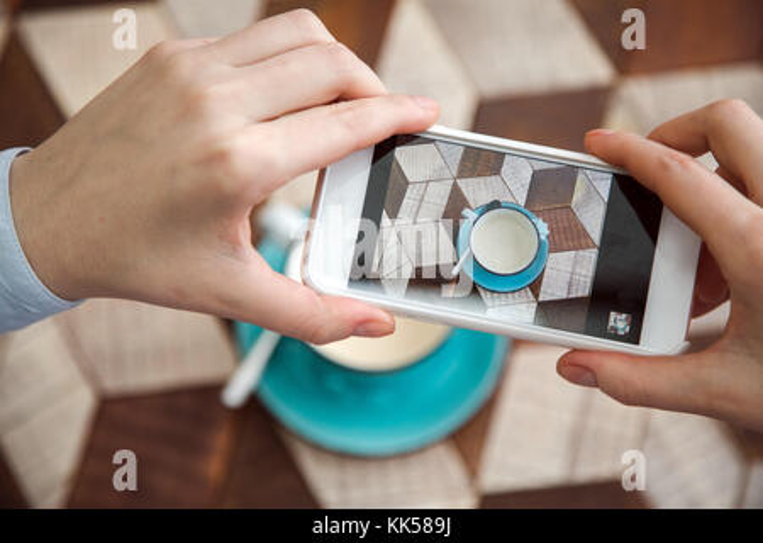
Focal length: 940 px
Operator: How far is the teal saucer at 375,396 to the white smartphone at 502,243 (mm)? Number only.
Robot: 136
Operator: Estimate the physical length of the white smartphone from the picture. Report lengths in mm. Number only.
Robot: 144
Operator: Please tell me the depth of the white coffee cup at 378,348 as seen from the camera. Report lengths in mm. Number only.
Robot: 448
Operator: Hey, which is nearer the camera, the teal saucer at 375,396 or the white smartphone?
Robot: white smartphone
